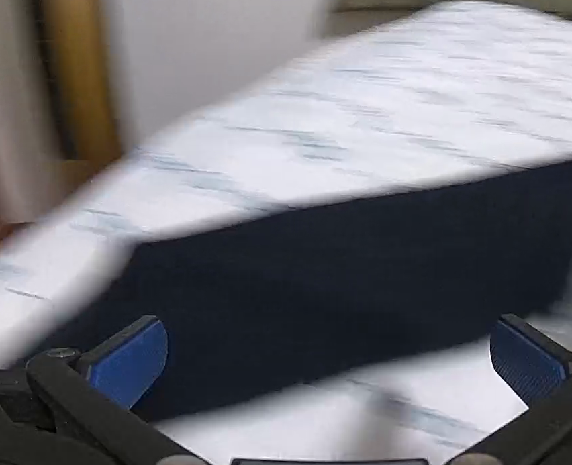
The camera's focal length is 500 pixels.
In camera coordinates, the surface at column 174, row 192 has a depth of 296 mm.
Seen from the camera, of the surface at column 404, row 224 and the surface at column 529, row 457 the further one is the surface at column 404, row 224.
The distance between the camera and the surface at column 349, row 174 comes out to 310 mm.
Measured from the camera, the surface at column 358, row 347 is 212 mm away.
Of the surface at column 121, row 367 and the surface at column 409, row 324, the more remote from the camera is the surface at column 409, row 324.
